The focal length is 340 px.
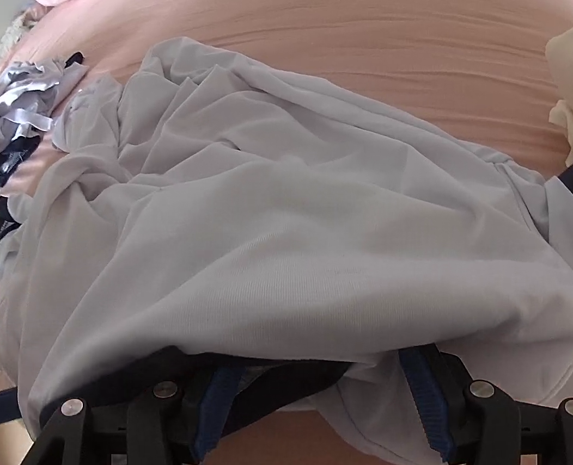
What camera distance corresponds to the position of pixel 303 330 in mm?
82

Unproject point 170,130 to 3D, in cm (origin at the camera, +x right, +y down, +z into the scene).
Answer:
(-7.5, -6.4, 19.9)

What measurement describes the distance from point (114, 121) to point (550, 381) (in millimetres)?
313

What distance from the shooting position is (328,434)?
120 millimetres

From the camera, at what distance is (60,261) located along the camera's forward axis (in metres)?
0.14

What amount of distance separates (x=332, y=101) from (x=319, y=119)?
0.042 ft

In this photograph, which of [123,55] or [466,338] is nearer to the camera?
[466,338]

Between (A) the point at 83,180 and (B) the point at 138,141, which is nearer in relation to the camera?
(A) the point at 83,180

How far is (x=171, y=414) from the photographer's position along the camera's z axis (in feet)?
0.23

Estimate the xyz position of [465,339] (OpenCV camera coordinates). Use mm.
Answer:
(54, 33, 90)

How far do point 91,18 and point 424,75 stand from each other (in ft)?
2.27

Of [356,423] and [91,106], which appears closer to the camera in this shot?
[356,423]

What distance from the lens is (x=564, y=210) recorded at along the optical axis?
0.336ft

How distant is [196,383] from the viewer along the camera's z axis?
0.264 ft

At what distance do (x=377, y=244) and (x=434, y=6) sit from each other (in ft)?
0.98

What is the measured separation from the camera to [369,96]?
205 mm

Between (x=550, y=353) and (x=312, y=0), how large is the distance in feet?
1.20

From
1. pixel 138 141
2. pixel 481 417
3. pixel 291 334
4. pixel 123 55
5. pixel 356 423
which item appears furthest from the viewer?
pixel 123 55

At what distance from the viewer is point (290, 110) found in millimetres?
192

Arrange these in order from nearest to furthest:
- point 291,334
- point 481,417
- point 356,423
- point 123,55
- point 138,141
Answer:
1. point 481,417
2. point 291,334
3. point 356,423
4. point 138,141
5. point 123,55

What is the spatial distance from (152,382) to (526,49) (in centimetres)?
33.9

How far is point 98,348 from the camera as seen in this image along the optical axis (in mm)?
85

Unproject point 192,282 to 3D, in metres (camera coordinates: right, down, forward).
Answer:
(-0.026, 0.014, 0.090)
